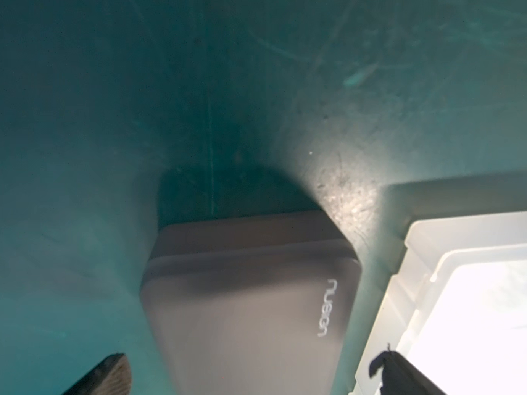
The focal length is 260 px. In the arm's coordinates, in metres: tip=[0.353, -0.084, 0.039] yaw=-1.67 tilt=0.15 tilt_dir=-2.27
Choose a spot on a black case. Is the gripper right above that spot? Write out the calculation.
Black case: at (251, 320)
Where the gripper would land: (256, 352)
Offset right in the image ≈ -0.002 m
Offset up in the image ≈ 0.019 m
Image right, in the arm's axes = (cos(yaw), sin(yaw)) = (cos(-1.67), sin(-1.67)) = (-0.099, -0.995)
Image up, in the arm's axes = (-sin(yaw), cos(yaw)) = (0.995, -0.099)
Move = offset right * image right + offset up * image up = -0.002 * (-0.099, -0.995) + 0.019 * (0.995, -0.099) = (0.019, 0.000) m
Target = tip + move = (0.353, -0.084) + (0.019, 0.000) = (0.372, -0.084) m
Length of the move = sqrt(0.019^2 + 0.000^2) = 0.019 m
Lined up (within 0.02 m)? 0.019 < 0.02, so yes
